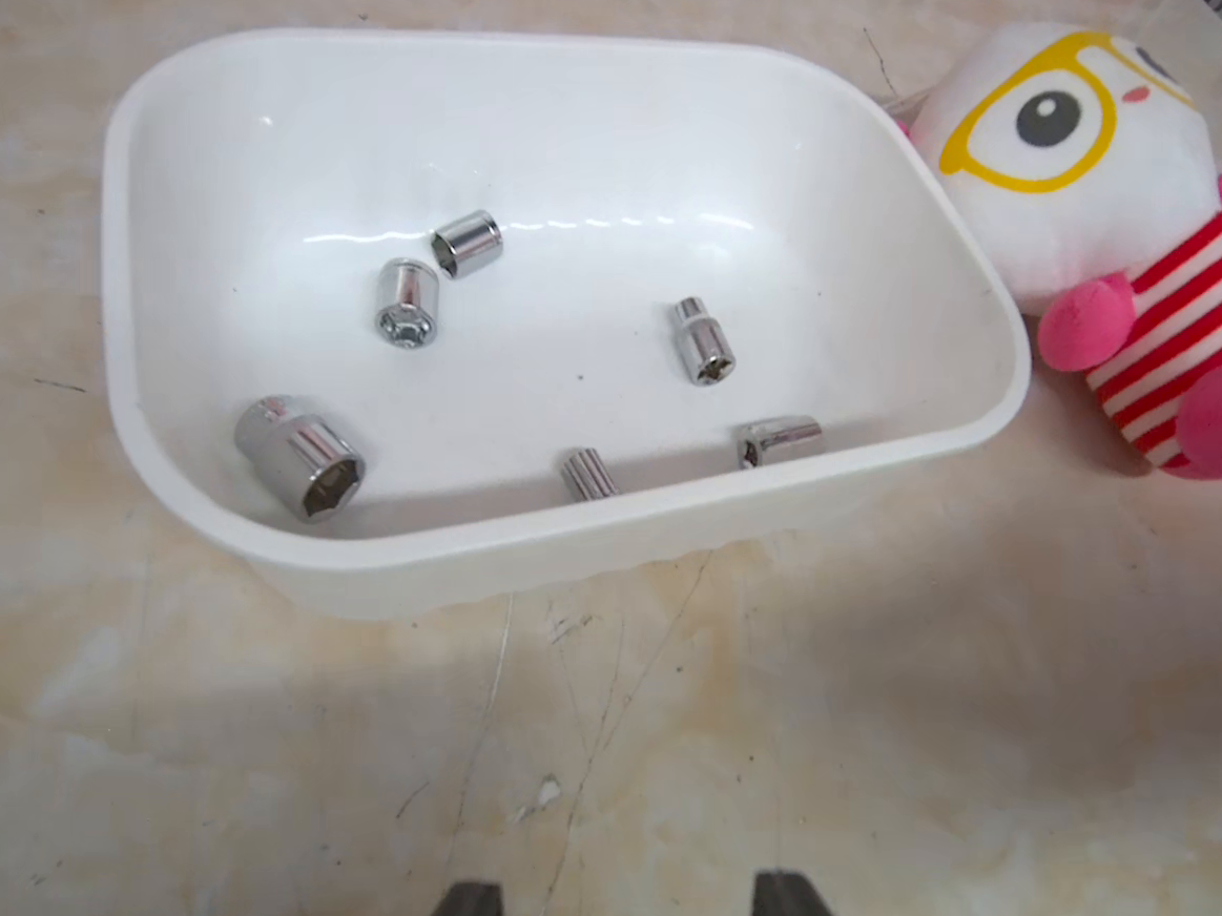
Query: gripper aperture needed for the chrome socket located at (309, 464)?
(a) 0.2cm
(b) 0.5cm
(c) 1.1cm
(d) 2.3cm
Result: (d)
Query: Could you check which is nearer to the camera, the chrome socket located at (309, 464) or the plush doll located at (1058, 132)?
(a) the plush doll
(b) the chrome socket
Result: (b)
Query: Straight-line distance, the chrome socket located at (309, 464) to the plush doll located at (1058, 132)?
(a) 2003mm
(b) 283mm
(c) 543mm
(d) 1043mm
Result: (b)
